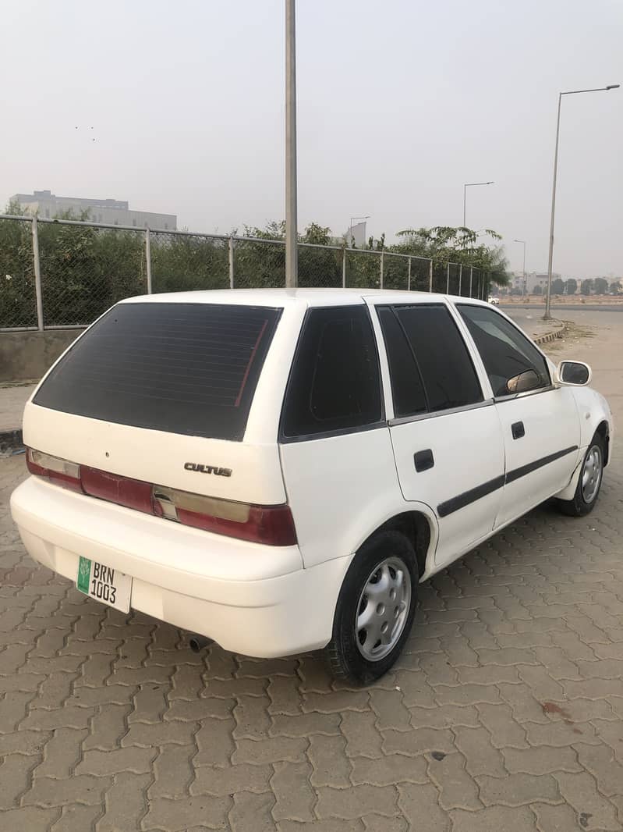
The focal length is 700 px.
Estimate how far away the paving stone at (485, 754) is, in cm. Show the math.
Edge pixels: (450, 755), (512, 755)
Physical size ≈ 22.6 cm
Apparent size = 512 - 450 = 62 px
Distance from the camera = focal length · physical size / apparent size = 700 · 22.6 / 62 = 255.2 cm
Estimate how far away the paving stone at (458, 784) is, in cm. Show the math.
Edge pixels: (445, 752), (468, 810)
Physical size ≈ 21.5 cm
Apparent size = √((468 - 445)² + (810 - 752)²) = 62 px
Distance from the camera = focal length · physical size / apparent size = 700 · 21.5 / 62 = 242.7 cm
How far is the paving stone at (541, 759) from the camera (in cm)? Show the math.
Edge pixels: (501, 760), (580, 759)
Physical size ≈ 28.4 cm
Apparent size = √((580 - 501)² + (760 - 759)²) = 79 px
Distance from the camera = focal length · physical size / apparent size = 700 · 28.4 / 79 = 251.6 cm
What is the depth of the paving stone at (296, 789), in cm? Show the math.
Edge pixels: (293, 763), (293, 822)
Physical size ≈ 19.8 cm
Apparent size = 822 - 763 = 59 px
Distance from the camera = focal length · physical size / apparent size = 700 · 19.8 / 59 = 234.9 cm
